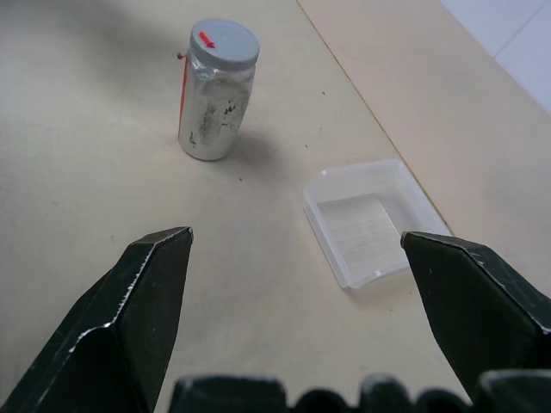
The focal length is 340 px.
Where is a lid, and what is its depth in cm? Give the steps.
Location: (225, 45)
Endpoints: (190, 38), (258, 51)
Span in the image = sqrt((258 - 190)^2 + (51 - 38)^2) = 69 px
Real span: about 4.9 cm
Depth = focal length * real span / span in the image = 340 * 4.9 / 69 = 24.1 cm
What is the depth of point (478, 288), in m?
0.071
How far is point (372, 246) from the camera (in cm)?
32.7
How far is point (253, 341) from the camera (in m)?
0.247
